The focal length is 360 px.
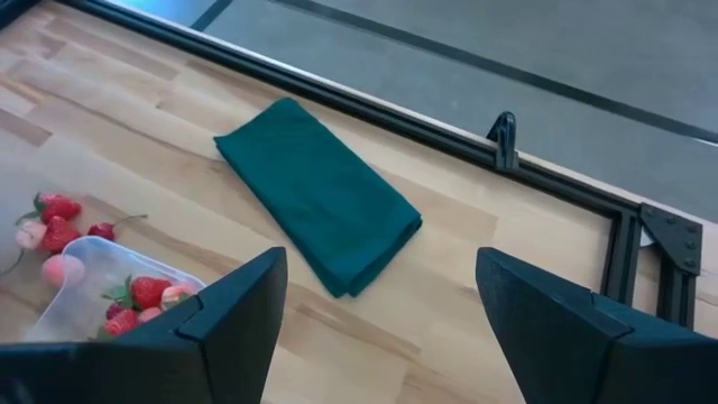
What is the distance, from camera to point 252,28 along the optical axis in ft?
5.615

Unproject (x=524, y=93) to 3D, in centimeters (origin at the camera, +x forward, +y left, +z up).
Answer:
(157.3, -72.0, 46.8)

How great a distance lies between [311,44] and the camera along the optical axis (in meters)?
1.677

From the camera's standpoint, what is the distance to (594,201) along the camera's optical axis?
1.333ft

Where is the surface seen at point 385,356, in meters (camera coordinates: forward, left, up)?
(0.342, -0.026, -0.145)

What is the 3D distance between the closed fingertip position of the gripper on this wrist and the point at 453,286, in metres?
0.284

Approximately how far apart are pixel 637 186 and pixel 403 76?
102.1cm

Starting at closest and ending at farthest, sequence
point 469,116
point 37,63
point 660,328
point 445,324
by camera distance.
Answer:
point 660,328, point 445,324, point 37,63, point 469,116

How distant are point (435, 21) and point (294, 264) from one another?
5.656ft

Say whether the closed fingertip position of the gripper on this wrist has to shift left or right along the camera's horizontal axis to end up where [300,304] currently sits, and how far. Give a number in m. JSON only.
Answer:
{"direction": "left", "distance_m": 0.068}

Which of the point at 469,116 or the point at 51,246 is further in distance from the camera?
the point at 469,116

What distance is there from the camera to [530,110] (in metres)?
1.533

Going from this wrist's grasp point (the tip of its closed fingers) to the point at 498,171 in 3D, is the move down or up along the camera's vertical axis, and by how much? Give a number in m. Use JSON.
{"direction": "up", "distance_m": 0.055}

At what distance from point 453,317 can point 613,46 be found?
1943 millimetres

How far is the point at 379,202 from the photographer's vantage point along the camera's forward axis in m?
0.399

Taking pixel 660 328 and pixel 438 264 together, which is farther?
pixel 438 264

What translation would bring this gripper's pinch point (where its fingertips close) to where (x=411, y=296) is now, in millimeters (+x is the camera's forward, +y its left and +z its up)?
(258, -43, -77)

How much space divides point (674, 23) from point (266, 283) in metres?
2.500

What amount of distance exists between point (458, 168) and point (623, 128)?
147.0cm

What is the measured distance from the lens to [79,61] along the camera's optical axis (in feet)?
1.639

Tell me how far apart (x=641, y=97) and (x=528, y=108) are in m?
0.515

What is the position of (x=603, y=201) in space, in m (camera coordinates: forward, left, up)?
(0.405, -0.274, 0.001)

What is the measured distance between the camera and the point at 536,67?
5.378ft

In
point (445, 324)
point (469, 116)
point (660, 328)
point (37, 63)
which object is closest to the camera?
point (660, 328)

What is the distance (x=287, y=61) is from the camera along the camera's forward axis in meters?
1.619

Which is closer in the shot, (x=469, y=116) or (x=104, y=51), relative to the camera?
(x=104, y=51)

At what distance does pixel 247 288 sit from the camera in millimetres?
76
